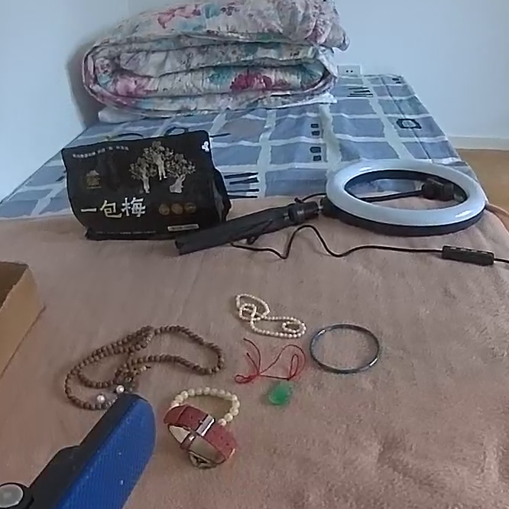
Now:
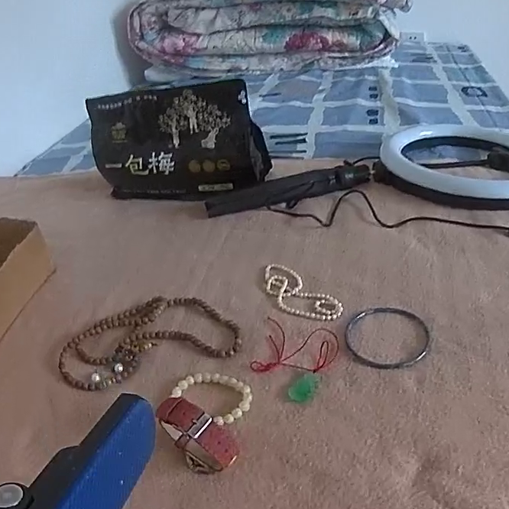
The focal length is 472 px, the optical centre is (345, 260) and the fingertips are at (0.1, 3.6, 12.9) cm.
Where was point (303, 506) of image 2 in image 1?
[291, 485]
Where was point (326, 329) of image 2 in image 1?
[294, 345]
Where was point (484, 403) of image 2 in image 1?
[427, 395]
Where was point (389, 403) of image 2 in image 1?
[351, 401]
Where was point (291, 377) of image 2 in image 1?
[269, 385]
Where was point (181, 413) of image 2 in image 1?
[189, 417]
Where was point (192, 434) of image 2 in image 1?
[200, 432]
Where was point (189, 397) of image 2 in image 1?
[191, 404]
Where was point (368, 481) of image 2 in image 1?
[341, 461]
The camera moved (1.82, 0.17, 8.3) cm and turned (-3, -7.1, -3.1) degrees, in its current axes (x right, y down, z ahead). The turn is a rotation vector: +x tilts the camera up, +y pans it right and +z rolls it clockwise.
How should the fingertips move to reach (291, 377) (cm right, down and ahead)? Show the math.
In image 1: (269, 385)
Lens distortion: too large to triangulate
Depth by eye ≈ 35.6 cm
Right of the camera ≈ -4.2 cm
Down from the camera ≈ 9.0 cm
From the fingertips = (right, down, depth) − fingertips = (-4.2, 9.0, 35.6) − (0.1, 3.6, 12.9) = (-4.3, 5.4, 22.7) cm
Between the fingers? no
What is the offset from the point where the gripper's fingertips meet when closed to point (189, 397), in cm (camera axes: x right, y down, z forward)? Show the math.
In image 1: (191, 404)
Lens distortion: too large to triangulate
Depth by eye ≈ 34.0 cm
Right of the camera ≈ -12.0 cm
Down from the camera ≈ 10.5 cm
From the fingertips = (right, down, depth) − fingertips = (-12.0, 10.5, 34.0) − (0.1, 3.6, 12.9) = (-12.1, 6.9, 21.1) cm
Between the fingers? no
